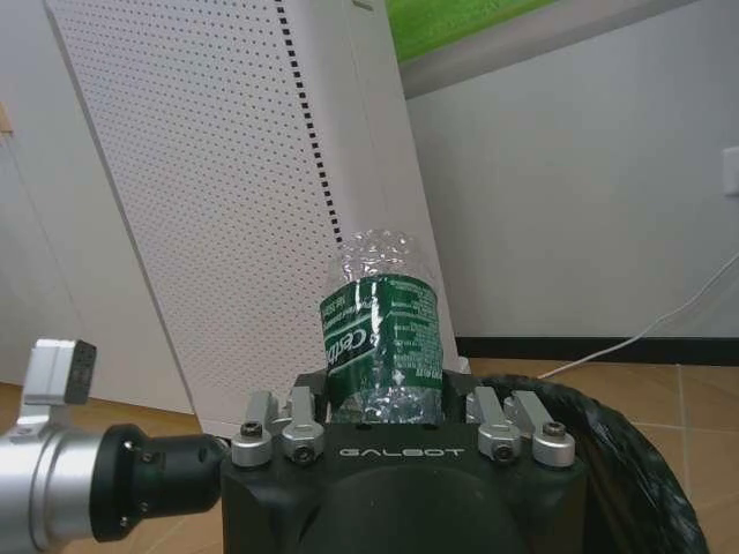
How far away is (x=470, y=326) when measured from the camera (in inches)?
47.00

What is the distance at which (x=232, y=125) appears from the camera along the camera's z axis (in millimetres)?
694

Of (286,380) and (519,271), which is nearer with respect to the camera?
(286,380)

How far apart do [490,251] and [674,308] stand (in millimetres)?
399

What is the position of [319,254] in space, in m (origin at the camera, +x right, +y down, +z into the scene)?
(-0.069, -0.042, 0.689)

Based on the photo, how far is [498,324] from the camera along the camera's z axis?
3.775 ft

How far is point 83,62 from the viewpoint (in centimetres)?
83.0

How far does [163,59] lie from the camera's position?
0.725m

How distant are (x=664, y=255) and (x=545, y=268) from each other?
0.233 m

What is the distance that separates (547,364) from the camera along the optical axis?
1075mm

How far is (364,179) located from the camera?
684 mm

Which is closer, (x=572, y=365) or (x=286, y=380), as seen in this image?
(x=286, y=380)

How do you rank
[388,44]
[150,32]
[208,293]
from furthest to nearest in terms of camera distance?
[208,293] → [388,44] → [150,32]

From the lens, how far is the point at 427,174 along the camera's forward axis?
3.642 feet

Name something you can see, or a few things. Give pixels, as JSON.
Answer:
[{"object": "clear plastic bottle", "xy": [382, 336]}]

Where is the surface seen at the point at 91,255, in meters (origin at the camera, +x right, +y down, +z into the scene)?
(-0.672, -0.065, 1.105)

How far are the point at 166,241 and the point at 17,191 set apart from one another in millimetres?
638

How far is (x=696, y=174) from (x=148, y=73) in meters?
0.998
